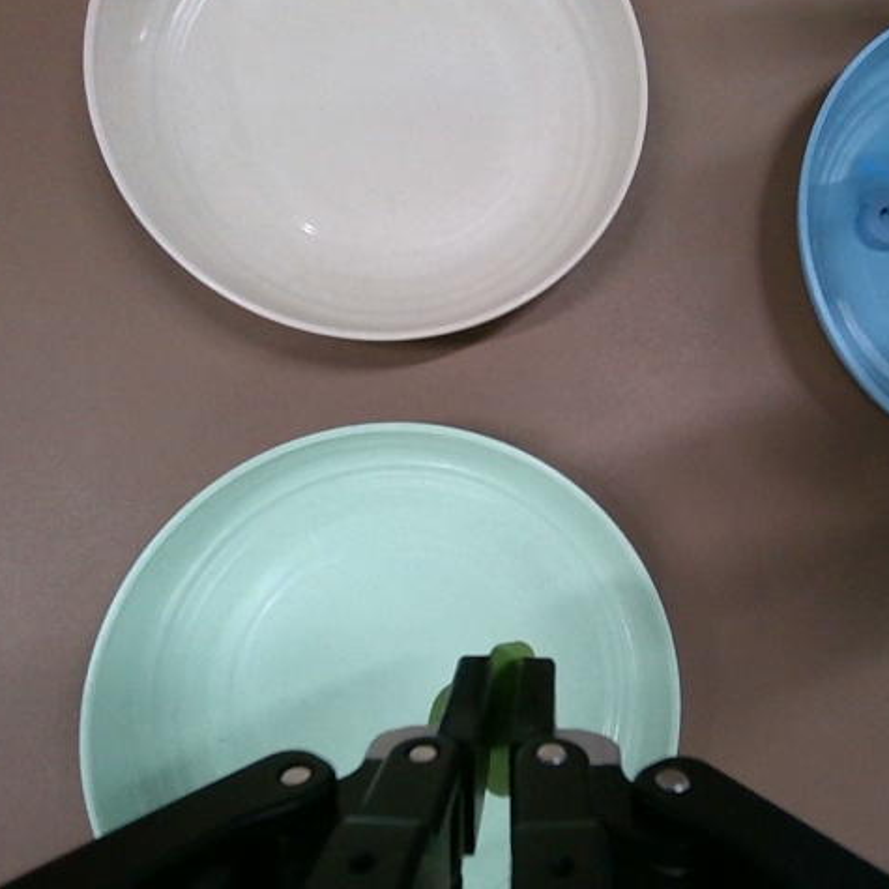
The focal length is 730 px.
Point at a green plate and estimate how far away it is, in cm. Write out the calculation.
Position in the image: (306, 607)
Edge pixels: (95, 645), (651, 582)
Apparent size = √((651 - 95)² + (645 - 582)²) = 560 px
Physical size ≈ 18.4 cm
Distance = focal length · physical size / apparent size = 730 · 18.4 / 560 = 24.0 cm
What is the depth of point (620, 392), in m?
0.289
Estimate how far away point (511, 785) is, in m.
0.119
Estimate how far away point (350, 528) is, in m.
0.265
